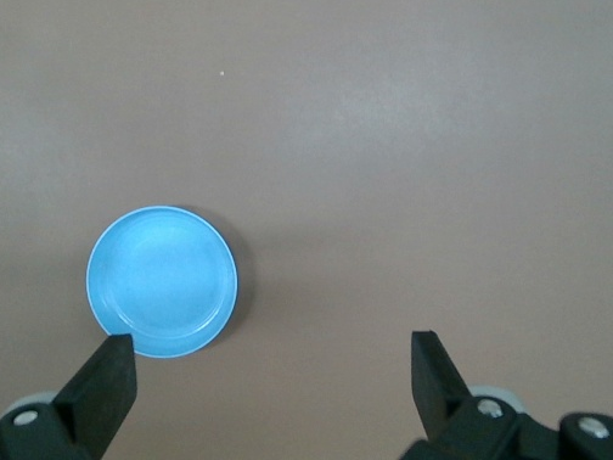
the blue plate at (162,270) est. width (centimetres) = 19.7
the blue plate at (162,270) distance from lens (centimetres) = 62.6
